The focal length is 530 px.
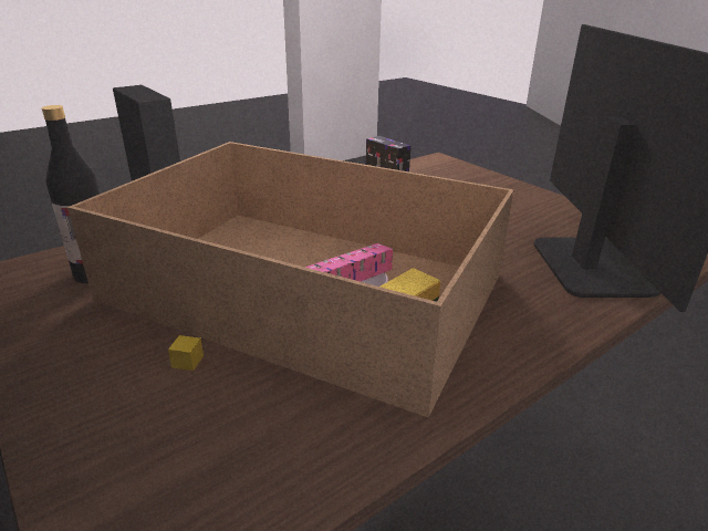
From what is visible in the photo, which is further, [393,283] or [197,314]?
[393,283]

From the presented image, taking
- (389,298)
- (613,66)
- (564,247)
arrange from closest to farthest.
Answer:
(389,298) → (613,66) → (564,247)

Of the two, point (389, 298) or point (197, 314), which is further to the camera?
point (197, 314)

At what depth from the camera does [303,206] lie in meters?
1.108

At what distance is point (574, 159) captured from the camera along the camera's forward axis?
42.54 inches

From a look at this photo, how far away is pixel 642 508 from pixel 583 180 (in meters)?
0.931

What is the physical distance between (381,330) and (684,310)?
1.469 feet

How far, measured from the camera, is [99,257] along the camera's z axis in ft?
2.742

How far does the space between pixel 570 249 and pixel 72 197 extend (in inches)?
36.16

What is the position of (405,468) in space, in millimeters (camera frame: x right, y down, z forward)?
(59, 232, 602)

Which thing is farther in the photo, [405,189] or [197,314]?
[405,189]

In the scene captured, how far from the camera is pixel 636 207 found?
0.857 metres

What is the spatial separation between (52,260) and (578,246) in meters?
1.008

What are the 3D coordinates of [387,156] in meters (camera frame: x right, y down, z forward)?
(0.069, -0.221, 1.072)

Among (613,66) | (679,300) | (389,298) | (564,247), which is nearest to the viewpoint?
(389,298)

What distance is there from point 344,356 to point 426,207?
398 millimetres

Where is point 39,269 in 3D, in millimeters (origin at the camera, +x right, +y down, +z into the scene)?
(-587, 7, 985)

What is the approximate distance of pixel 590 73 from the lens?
1.013 meters

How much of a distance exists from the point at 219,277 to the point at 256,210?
46.5cm

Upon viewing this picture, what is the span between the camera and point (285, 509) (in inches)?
21.86

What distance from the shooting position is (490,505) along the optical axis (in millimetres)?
1394

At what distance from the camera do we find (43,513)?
548mm

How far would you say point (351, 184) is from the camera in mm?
1032
